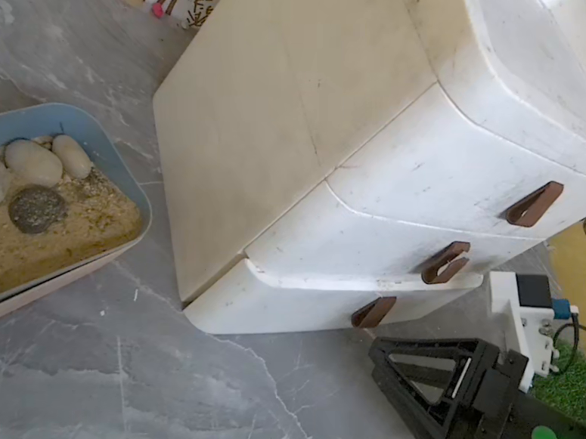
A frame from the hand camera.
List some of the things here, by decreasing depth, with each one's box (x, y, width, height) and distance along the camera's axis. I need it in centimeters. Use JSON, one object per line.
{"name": "smooth stone", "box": [51, 134, 42, 46], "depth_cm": 29.6}
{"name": "smooth stone", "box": [5, 140, 59, 47], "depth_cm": 27.9}
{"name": "smooth stone", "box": [8, 186, 59, 48], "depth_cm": 26.6}

